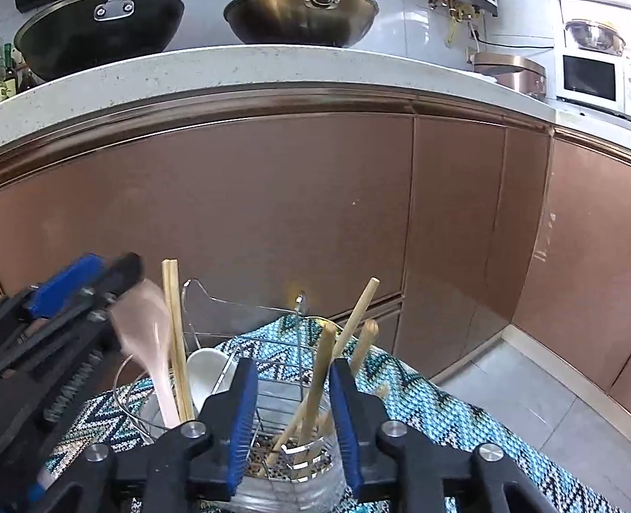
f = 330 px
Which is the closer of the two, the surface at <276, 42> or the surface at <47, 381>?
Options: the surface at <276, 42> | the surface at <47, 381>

the surface at <47, 381>

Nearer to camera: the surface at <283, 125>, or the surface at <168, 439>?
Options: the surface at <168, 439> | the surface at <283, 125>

the surface at <168, 439>

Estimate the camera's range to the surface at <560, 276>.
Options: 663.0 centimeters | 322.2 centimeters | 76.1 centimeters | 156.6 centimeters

76.1 centimeters

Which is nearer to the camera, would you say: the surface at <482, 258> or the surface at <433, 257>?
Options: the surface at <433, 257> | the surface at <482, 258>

the surface at <433, 257>

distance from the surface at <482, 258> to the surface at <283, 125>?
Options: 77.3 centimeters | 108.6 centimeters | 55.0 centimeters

55.0 centimeters

